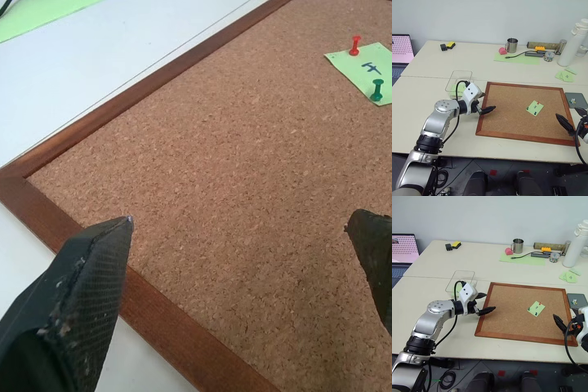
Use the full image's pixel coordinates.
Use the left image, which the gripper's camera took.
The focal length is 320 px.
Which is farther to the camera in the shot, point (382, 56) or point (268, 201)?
point (382, 56)

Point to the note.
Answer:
[381,73]

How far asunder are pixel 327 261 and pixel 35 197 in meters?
0.158

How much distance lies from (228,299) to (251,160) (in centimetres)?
8.4

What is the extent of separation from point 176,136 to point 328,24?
193 millimetres

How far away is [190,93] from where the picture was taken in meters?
0.237

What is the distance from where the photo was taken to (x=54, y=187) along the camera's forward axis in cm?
19.1

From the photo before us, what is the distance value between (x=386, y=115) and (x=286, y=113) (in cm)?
6.4

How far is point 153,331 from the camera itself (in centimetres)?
13.1

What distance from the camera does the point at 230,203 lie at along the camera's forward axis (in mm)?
169

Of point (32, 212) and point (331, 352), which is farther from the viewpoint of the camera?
point (32, 212)

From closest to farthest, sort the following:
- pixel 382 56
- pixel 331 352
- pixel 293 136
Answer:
pixel 331 352 → pixel 293 136 → pixel 382 56

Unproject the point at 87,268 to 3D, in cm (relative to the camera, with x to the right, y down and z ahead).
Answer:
(-2.4, 1.6, 7.2)

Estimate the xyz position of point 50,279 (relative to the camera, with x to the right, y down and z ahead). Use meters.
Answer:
(-0.030, 0.017, 0.068)

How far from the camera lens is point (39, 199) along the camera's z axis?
184 mm

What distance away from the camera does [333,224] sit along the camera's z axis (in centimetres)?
15.3

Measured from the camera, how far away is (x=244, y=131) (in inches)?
8.04

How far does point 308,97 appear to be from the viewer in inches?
8.63
